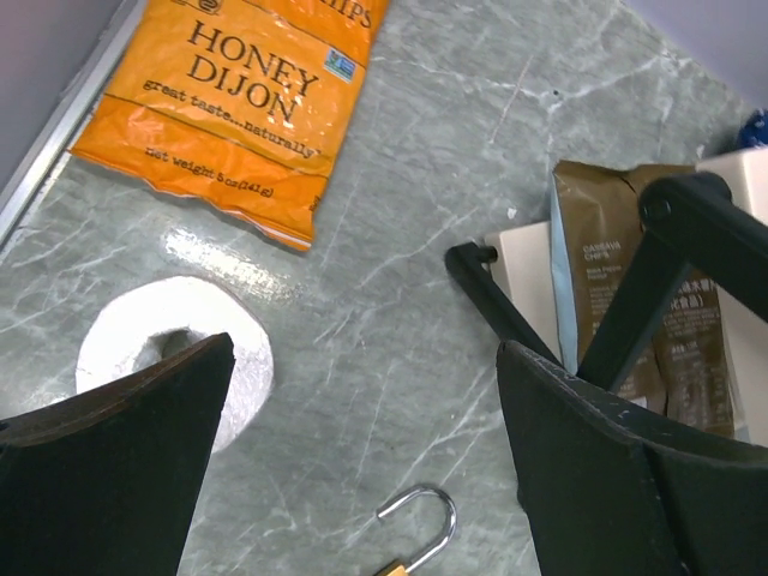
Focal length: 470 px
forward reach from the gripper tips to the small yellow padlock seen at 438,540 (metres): 0.006
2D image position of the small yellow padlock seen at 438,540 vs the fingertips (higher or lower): lower
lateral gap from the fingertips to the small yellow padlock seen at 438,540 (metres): 0.052 right
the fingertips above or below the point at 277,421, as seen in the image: above
